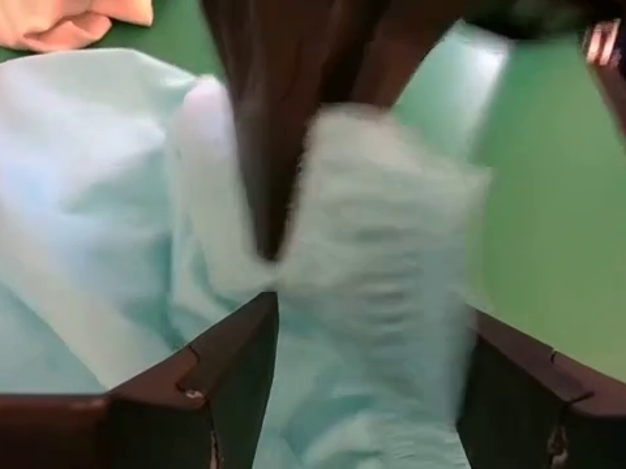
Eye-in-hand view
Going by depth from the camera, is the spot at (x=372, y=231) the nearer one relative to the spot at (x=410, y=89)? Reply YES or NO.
YES
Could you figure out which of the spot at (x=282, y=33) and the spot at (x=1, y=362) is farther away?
the spot at (x=1, y=362)
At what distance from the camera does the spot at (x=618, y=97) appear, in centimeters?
35.1 cm
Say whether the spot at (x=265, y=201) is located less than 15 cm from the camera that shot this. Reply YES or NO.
YES
